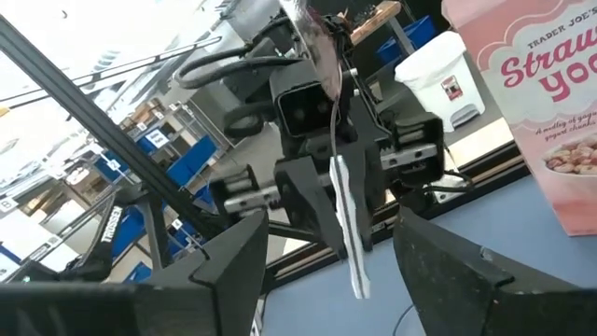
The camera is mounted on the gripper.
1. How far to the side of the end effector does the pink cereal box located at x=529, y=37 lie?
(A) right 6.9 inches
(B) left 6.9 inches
(A) right 6.9 inches
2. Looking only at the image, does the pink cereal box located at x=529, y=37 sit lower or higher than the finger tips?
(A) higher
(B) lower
(A) higher
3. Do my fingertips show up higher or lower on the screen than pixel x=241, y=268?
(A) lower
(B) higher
(B) higher
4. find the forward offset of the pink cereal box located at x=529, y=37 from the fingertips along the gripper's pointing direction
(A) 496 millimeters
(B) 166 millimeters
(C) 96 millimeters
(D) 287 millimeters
(B) 166 millimeters
